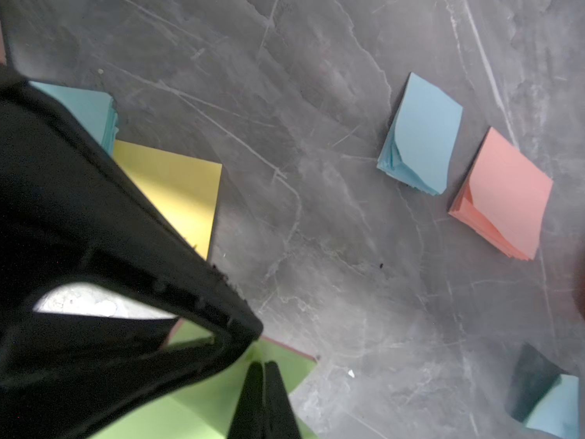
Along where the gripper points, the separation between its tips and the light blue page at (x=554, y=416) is 73 millimeters.
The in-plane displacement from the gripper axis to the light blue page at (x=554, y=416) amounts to 254 millimeters to the right and 148 millimeters down.
